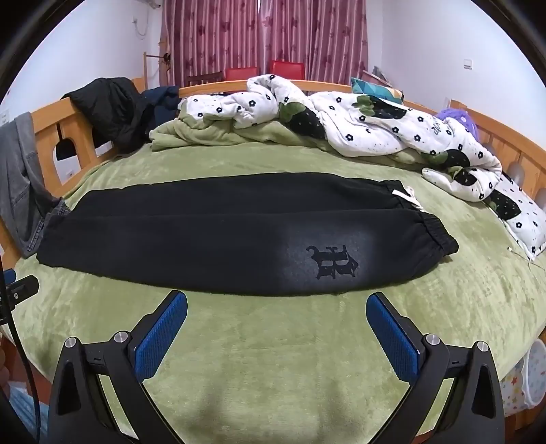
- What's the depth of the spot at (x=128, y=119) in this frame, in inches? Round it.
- The spot at (x=128, y=119) has a depth from the camera of 27 in.
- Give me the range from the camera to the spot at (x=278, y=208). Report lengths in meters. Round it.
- Looking through the camera, the spot at (x=278, y=208) is about 0.41 m away.
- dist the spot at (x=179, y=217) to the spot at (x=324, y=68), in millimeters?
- As the crow flies, the spot at (x=179, y=217) to the spot at (x=324, y=68) is 2394 mm.
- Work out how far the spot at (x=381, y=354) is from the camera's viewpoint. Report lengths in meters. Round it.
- In this image, the depth of the spot at (x=381, y=354) is roughly 0.20 m.
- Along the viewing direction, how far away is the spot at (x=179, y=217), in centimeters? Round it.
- The spot at (x=179, y=217) sits 35 cm from the camera.
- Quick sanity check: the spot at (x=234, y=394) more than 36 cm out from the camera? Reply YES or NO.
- NO
